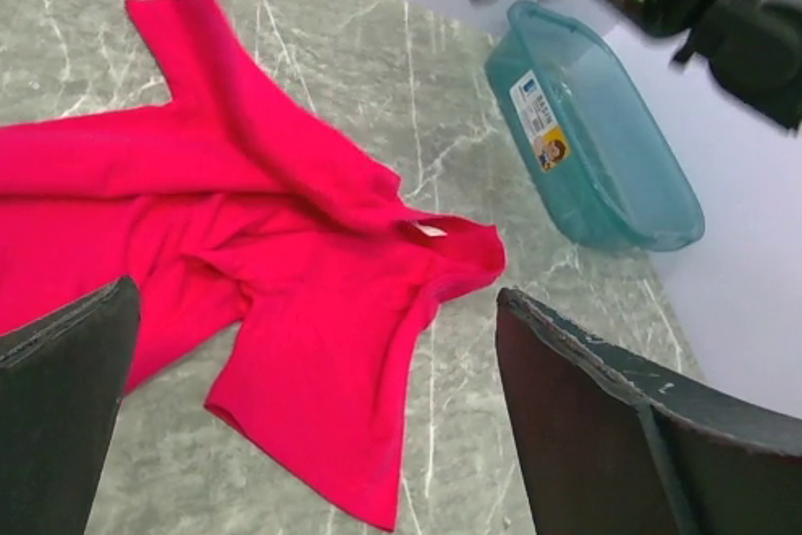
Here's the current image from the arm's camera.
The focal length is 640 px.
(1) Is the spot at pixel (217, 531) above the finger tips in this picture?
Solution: No.
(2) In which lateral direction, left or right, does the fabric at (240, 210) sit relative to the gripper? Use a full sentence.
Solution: From the hand's current position, the fabric at (240, 210) is to the left.
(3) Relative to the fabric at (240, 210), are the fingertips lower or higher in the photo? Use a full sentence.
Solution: The fingertips are lower in the photo.
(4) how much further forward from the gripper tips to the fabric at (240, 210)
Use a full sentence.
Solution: Counting only the direction the gripper points, the fabric at (240, 210) is ahead of the jaw tips by 24.3 centimetres.
